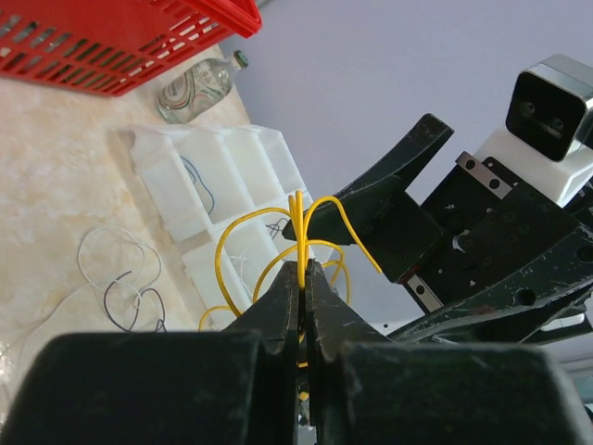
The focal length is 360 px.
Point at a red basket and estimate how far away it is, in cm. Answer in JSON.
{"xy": [97, 46], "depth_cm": 39.1}
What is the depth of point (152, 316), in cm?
44.7
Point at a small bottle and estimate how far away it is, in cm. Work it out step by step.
Location: (208, 81)
Edges: (190, 68), (216, 102)
Apparent span = √((216 − 190)² + (102 − 68)²) = 43 px
Physical span ≈ 6.3 cm
Depth = focal length × physical span / apparent span = 360 × 6.3 / 43 = 52.7 cm
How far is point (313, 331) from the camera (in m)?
0.079
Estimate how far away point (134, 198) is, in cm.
49.0
